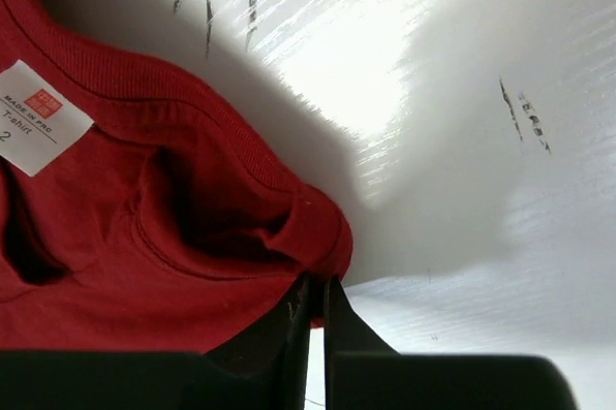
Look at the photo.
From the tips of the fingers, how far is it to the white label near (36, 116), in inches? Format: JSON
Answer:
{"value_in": 4.3}
